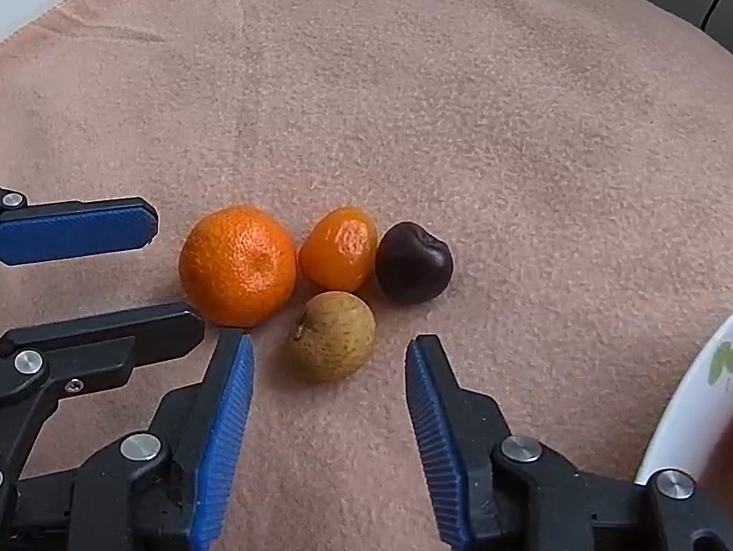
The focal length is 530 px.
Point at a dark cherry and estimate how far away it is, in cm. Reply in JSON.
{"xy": [413, 270], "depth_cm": 15.4}
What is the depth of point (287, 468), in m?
0.140
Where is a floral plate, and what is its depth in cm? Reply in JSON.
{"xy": [699, 425], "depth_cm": 10.4}
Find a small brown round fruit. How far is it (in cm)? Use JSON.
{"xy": [331, 339], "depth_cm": 14.2}
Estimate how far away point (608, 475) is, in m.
0.123
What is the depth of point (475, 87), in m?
0.204
